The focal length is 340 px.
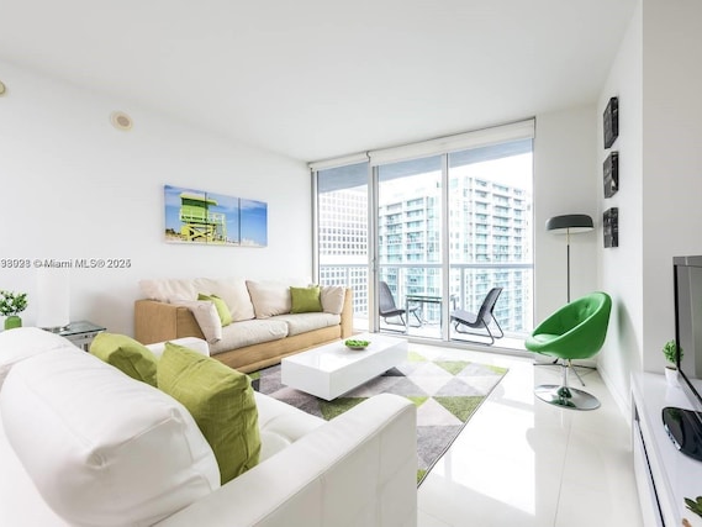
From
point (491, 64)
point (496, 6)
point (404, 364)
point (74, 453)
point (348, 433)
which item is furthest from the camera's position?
point (404, 364)

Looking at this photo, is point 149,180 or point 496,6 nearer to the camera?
point 496,6

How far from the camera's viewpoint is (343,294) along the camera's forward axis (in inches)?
171

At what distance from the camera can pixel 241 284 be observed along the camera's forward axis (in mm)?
4085

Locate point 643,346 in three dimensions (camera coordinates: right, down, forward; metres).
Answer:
(1.72, 0.48, 1.94)

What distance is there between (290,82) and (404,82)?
3.20 feet

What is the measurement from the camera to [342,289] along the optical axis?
14.4ft

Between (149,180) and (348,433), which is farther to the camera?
(149,180)

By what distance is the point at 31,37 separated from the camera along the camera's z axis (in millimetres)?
2457

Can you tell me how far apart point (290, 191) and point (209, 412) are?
4.47 meters

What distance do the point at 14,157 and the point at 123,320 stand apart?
1555 millimetres

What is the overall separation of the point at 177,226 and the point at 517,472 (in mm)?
3710

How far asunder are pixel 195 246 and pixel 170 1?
2.42m

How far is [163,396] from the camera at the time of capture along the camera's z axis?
77 centimetres

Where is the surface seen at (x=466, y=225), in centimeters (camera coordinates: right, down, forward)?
(147, -48, 429)

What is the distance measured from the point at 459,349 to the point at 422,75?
2.97 m

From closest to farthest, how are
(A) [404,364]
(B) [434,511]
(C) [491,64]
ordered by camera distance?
(B) [434,511], (C) [491,64], (A) [404,364]

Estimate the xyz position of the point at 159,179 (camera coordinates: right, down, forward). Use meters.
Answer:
(-1.97, -0.87, 3.67)

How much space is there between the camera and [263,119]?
379cm

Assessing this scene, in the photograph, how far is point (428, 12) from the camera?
2.14 meters

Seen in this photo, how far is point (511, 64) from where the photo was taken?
267 centimetres

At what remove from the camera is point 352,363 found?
2635 mm

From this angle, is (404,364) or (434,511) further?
(404,364)
